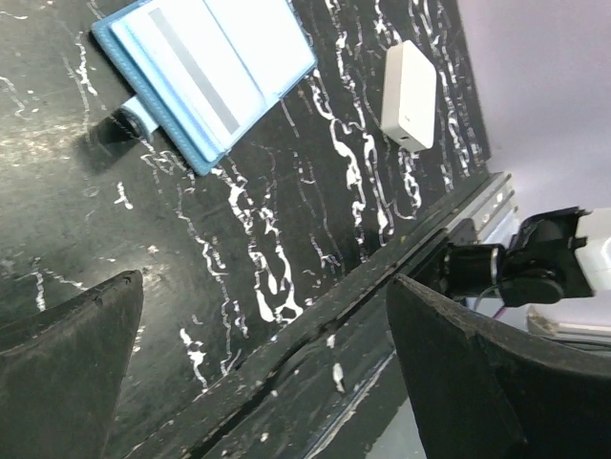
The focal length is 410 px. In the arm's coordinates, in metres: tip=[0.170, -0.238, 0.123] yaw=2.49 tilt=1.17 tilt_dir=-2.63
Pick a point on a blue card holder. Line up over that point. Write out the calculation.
Blue card holder: at (210, 56)
Where the gripper would land: (125, 283)
Offset right in the image ≈ 0.043 m
Offset up in the image ≈ 0.146 m
Image right, in the arm's axes = (cos(yaw), sin(yaw)) = (cos(2.49), sin(2.49)) = (-0.795, 0.606)
Image up, in the arm's axes = (-sin(yaw), cos(yaw)) = (-0.606, -0.795)
Move = offset right × image right + offset up × image up = 0.043 × (-0.795, 0.606) + 0.146 × (-0.606, -0.795) = (-0.123, -0.090) m
New position = tip + move = (0.170, -0.238) + (-0.123, -0.090) = (0.047, -0.328) m
Length of the move = √((-0.123)² + (-0.090)²) = 0.152 m
Lined up to begin with (within 0.02 m)? 0.152 ≥ 0.02, so no
